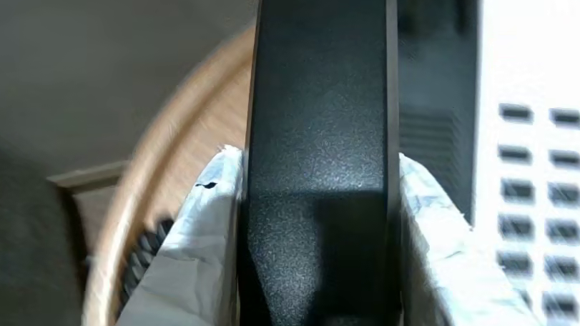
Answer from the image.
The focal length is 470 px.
Prompt: Between the spot at pixel x=485, y=119 and the spot at pixel x=99, y=117, what's closest to the camera? Use a full sentence.
Response: In the comparison between the spot at pixel x=485, y=119 and the spot at pixel x=99, y=117, the closer to the camera is the spot at pixel x=485, y=119.

Prompt: Which is closer to the camera if you compare the spot at pixel x=148, y=1 and the spot at pixel x=40, y=136? Use a full sentence.
Response: Between the spot at pixel x=148, y=1 and the spot at pixel x=40, y=136, the one more in the foreground is the spot at pixel x=148, y=1.

Prompt: So how far away from us is the spot at pixel x=127, y=129 in this picture? Use a full sentence.
Response: Along the camera's viewing axis, the spot at pixel x=127, y=129 is 589mm out.

